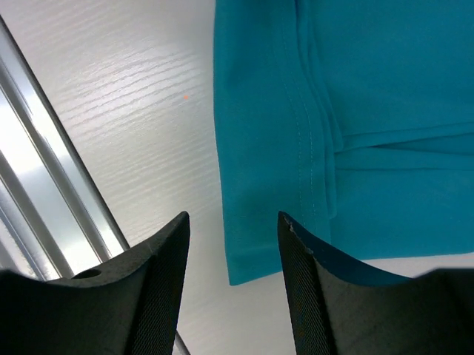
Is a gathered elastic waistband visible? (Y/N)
N
